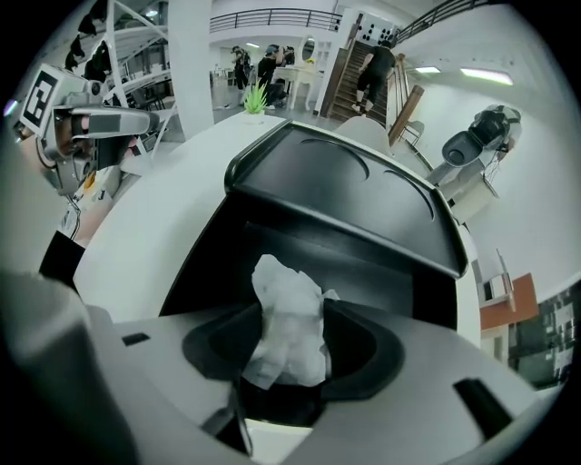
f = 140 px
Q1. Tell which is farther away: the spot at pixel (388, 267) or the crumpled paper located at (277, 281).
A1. spot at pixel (388, 267)

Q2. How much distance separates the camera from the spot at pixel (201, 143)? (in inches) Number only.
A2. 9.4

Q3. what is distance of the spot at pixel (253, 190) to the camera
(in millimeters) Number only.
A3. 90

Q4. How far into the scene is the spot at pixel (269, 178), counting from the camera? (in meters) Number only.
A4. 0.099

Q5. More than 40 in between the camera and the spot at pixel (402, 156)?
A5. yes

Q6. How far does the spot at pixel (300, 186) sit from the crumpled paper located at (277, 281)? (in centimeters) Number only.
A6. 7.4

